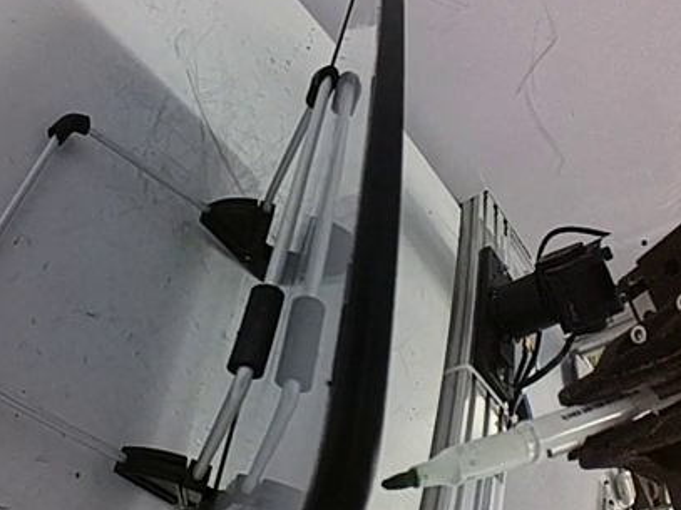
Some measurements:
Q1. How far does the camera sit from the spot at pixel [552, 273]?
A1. Roughly 54.3 centimetres from the viewpoint.

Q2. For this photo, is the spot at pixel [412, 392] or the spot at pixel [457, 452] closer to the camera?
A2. The spot at pixel [457, 452].

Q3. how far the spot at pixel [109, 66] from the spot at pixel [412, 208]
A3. They're about 36.3 centimetres apart.

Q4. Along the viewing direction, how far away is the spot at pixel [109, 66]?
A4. Somewhere near 32.5 centimetres.

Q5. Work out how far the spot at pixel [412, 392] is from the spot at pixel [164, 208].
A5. Approximately 25.2 centimetres.

